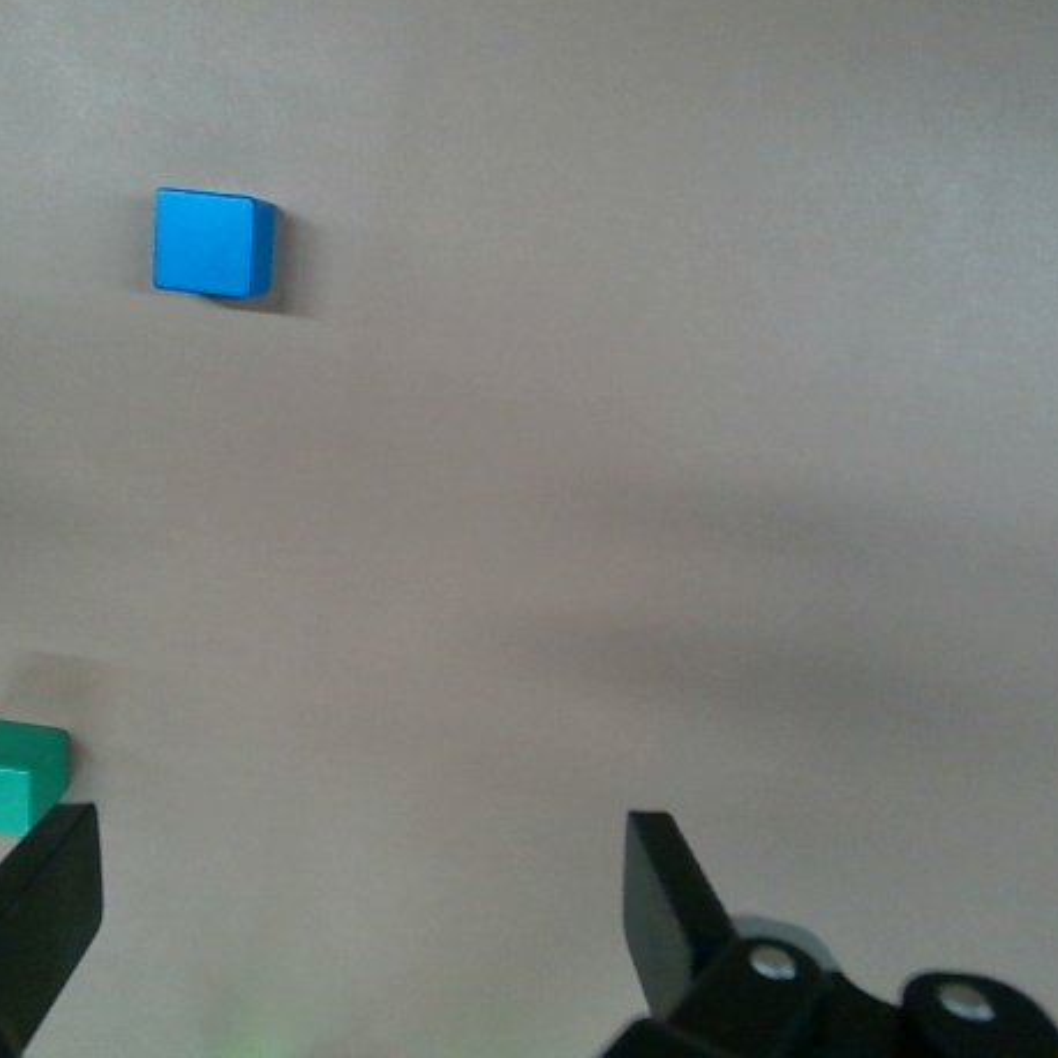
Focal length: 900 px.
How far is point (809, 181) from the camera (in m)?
0.466
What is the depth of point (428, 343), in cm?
49.7
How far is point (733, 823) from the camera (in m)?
0.574
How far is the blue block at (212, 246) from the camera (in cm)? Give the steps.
Real size ≈ 4.8 cm
Endpoints: (209, 293), (217, 194)
Size in pixels = √((217 - 209)² + (293 - 194)²) = 99 px
Distance from the camera = focal length × real size / size in pixels = 900 × 4.8 / 99 = 43.6 cm
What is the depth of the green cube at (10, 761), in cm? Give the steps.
Real size ≈ 7.0 cm
Endpoints: (10, 721), (10, 835)
Size in pixels = 835 - 721 = 114 px
Distance from the camera = focal length × real size / size in pixels = 900 × 7.0 / 114 = 55.3 cm
